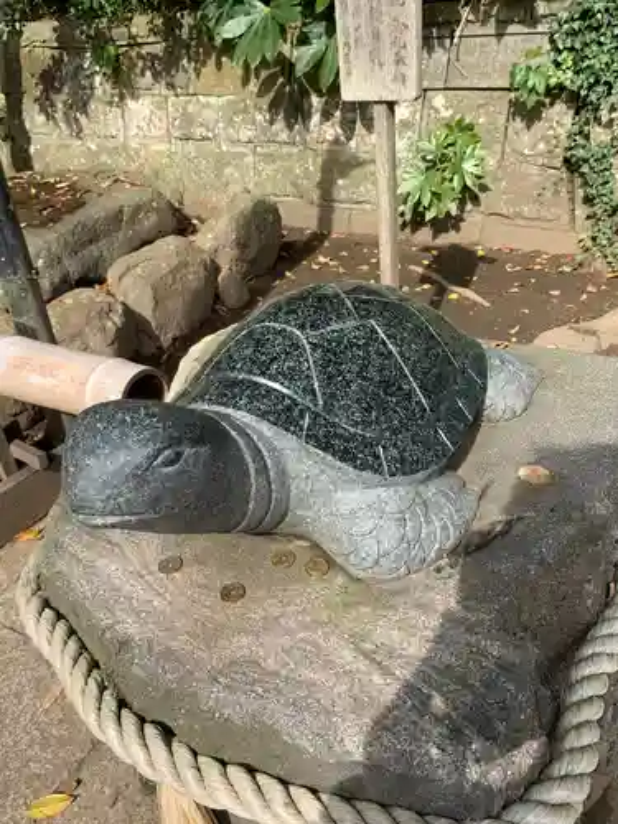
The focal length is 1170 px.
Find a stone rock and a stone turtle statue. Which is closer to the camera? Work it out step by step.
Stone rock: at (99, 236), depth ≈ 234.7 cm
Stone turtle statue: at (307, 434), depth ≈ 104.2 cm
Depths: 104.2 < 234.7
Answer: stone turtle statue
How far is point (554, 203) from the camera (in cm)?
244.7
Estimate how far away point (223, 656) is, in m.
1.03
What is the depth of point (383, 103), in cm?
167.5
